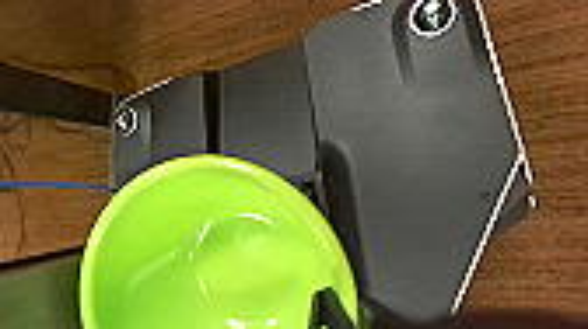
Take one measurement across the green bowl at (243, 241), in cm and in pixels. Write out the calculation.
True size: about 11.9 cm
Opposite edges: (89, 241), (337, 241)
Size in the image = 337 - 89 = 248 px
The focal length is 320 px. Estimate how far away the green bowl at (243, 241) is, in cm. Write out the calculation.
Distance = focal length * true size / size in the image = 320 * 11.9 / 248 = 15.4 cm
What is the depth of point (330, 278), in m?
0.146
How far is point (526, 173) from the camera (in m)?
0.340
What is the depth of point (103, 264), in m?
0.153
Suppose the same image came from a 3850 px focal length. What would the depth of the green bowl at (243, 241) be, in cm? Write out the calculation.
Distance = focal length * true size / size in the image = 3850 * 11.9 / 248 = 184.7 cm
